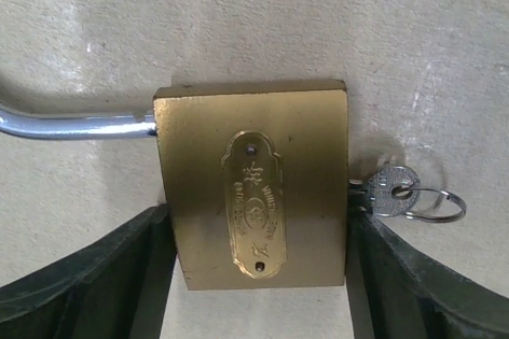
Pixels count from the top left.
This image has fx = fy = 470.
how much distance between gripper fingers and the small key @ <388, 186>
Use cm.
Approx. 4.2 centimeters
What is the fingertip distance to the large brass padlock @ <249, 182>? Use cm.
Approx. 2.4 centimeters
